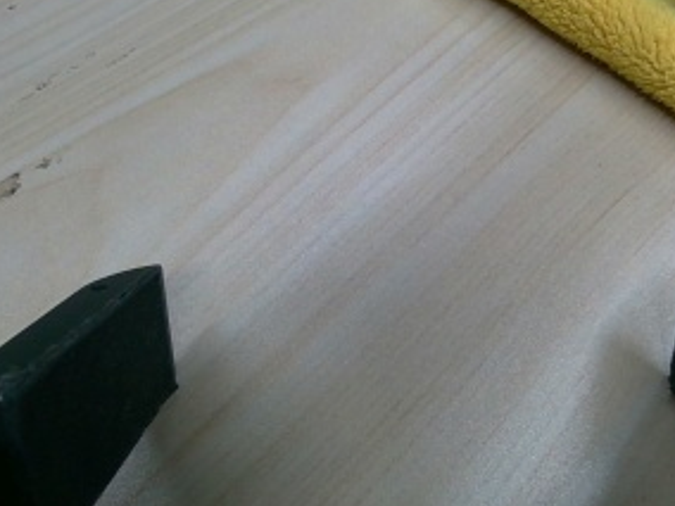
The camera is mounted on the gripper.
Query: how far away is the surface at column 150, row 138 from the camera in this shot
Report lengths in meters. Just the number.
Result: 0.124
Query: Determine whether the surface at column 516, row 210 is located at a distance greater than 0.07 meters from the camera.
Result: yep
Query: The surface at column 136, row 55 and the surface at column 293, row 350: which is further from the camera?
Result: surface at column 136, row 55
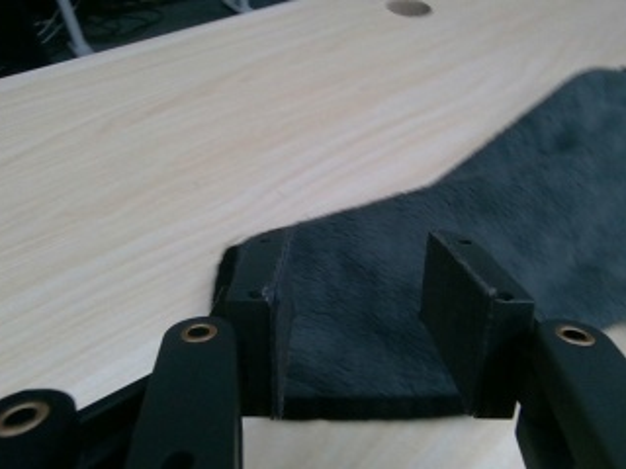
Query: how far away is the surface at column 572, row 247 from the camera in this shot
Report lengths in meters. Just the number.
Result: 0.228
Query: Determine whether the surface at column 580, row 284 is located at a distance greater than 0.1 meters from the camera.
Result: yep
Query: The surface at column 147, row 249 and the surface at column 188, row 79: which is further from the camera?
Result: surface at column 188, row 79
